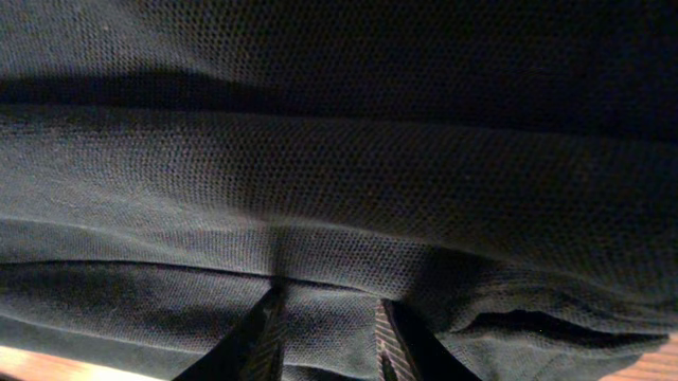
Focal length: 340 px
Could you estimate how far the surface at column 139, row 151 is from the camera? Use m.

0.071 metres.

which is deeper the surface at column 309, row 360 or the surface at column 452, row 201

The surface at column 309, row 360.

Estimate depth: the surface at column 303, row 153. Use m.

0.065 metres.

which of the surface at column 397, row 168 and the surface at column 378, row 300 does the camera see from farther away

The surface at column 378, row 300.

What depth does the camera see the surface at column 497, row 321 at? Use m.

0.085 metres.

